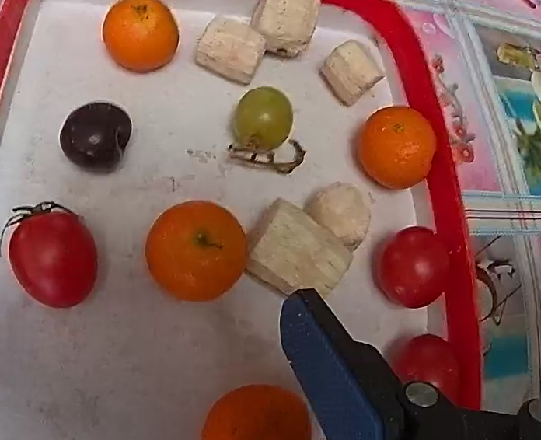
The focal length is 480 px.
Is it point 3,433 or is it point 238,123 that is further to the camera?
point 238,123

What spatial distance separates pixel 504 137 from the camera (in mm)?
263

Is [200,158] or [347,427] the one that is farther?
[200,158]

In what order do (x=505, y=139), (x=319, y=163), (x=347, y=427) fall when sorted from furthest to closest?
(x=505, y=139), (x=319, y=163), (x=347, y=427)

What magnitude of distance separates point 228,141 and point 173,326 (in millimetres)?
83

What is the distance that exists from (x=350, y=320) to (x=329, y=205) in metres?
0.048

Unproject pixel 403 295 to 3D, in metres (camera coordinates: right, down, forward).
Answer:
(0.054, 0.030, 0.185)

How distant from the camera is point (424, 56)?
9.03 inches

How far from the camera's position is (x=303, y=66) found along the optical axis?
23.9 centimetres

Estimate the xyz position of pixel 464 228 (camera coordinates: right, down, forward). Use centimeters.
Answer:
(8.5, 0.6, 19.5)

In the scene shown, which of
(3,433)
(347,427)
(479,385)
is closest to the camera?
(347,427)

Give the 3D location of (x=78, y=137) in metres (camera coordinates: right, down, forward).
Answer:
(-0.072, -0.031, 0.169)

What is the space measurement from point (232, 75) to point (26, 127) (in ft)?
0.319

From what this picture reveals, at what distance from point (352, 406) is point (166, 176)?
0.135m

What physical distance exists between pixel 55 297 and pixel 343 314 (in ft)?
0.370

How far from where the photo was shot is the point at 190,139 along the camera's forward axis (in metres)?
0.204

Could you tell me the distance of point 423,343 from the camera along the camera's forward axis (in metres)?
0.180

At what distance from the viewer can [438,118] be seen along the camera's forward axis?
0.710 feet

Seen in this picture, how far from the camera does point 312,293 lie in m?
0.118

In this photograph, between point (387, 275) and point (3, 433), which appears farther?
point (387, 275)

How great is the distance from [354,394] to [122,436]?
0.104 m

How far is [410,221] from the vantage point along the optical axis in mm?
221

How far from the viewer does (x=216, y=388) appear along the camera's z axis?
170mm
